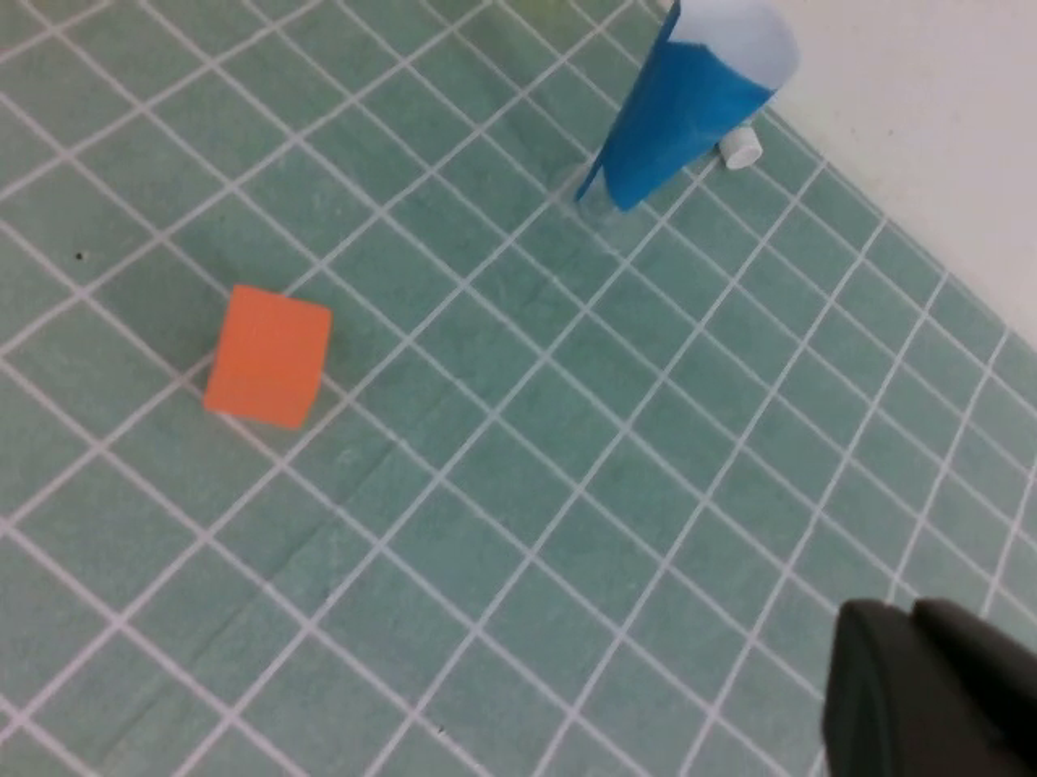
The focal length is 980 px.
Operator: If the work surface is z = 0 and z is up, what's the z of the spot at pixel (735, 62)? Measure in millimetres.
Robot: approximately 121 millimetres
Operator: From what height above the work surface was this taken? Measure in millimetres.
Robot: approximately 349 millimetres
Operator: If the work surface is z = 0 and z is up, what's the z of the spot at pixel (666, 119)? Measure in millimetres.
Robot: approximately 82 millimetres
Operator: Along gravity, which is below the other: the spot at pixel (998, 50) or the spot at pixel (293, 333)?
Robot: the spot at pixel (293, 333)
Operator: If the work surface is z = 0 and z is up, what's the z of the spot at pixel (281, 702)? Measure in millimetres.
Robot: approximately 0 millimetres
